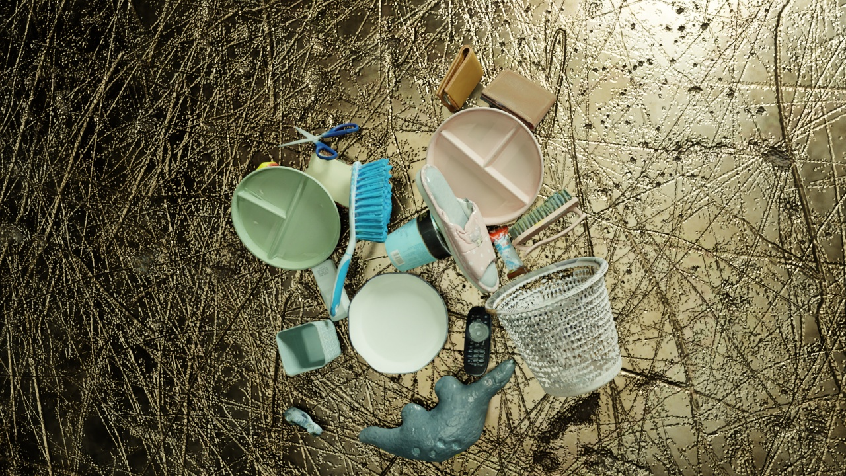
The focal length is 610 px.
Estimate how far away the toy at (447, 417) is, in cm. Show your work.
Edges: (380, 449), (514, 359)
True span ≈ 31.2 cm
Span in pixels = sqrt((514 - 380)^2 + (449 - 359)^2) = 161 px
Distance from the camera = focal length * true span / span in pixels = 610 * 31.2 / 161 = 118.2 cm
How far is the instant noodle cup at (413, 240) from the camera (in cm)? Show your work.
Edges: (388, 257), (440, 232)
True span ≈ 11.3 cm
Span in pixels = sqrt((440 - 388)^2 + (257 - 232)^2) = 58 px
Distance from the camera = focal length * true span / span in pixels = 610 * 11.3 / 58 = 118.8 cm
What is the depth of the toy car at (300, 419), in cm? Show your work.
Edges: (284, 411), (322, 431)
True span ≈ 8.9 cm
Span in pixels = sqrt((322 - 284)^2 + (431 - 411)^2) = 43 px
Distance from the camera = focal length * true span / span in pixels = 610 * 8.9 / 43 = 126.3 cm
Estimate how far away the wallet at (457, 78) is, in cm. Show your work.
Edges: (476, 54), (445, 106)
True span ≈ 11.5 cm
Span in pixels = sqrt((476 - 445)^2 + (106 - 54)^2) = 61 px
Distance from the camera = focal length * true span / span in pixels = 610 * 11.5 / 61 = 115.0 cm
